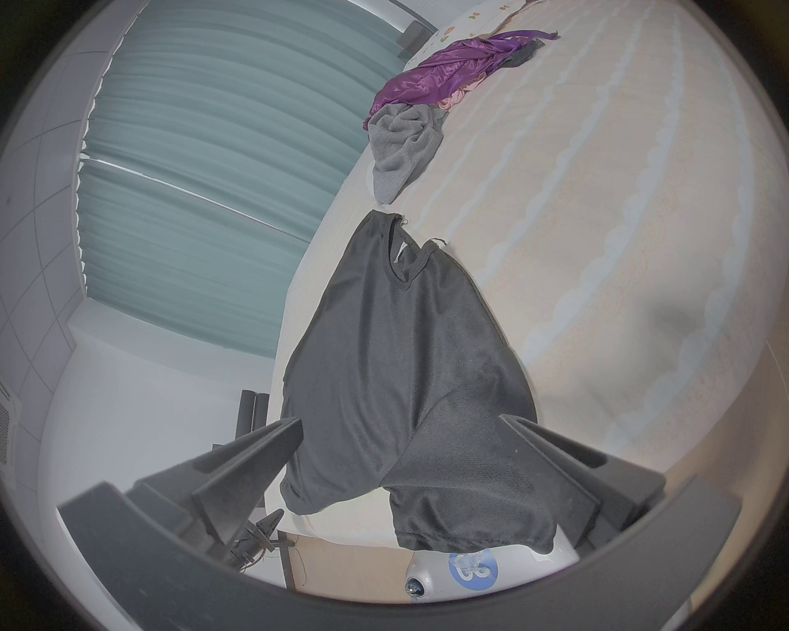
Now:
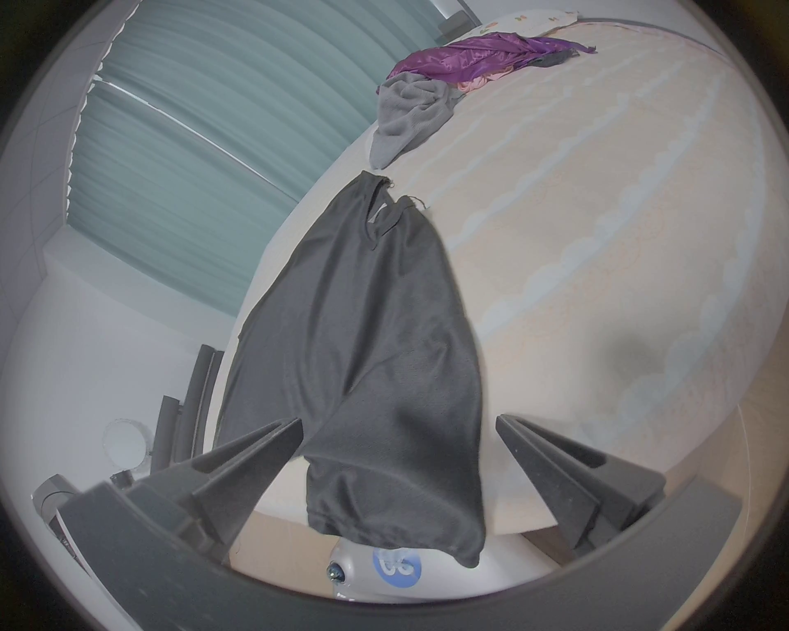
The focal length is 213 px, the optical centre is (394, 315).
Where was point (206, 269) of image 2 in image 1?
[233, 319]
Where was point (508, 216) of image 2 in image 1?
[526, 246]
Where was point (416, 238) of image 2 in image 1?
[447, 279]
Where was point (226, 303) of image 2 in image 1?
[258, 347]
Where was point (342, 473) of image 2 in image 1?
[425, 495]
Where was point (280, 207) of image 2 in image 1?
[289, 248]
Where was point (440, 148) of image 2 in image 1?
[442, 177]
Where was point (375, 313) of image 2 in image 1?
[425, 352]
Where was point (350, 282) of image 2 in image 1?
[391, 324]
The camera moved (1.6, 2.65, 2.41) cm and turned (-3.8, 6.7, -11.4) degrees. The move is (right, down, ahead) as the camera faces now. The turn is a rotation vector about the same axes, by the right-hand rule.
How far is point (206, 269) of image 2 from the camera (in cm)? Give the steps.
Same point in image 1: (233, 319)
Lens distortion: too large to triangulate
Estimated depth ≈ 168.1 cm
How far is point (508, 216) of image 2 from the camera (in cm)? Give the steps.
Same point in image 1: (526, 246)
Lens distortion: too large to triangulate
Estimated depth ≈ 13.8 cm
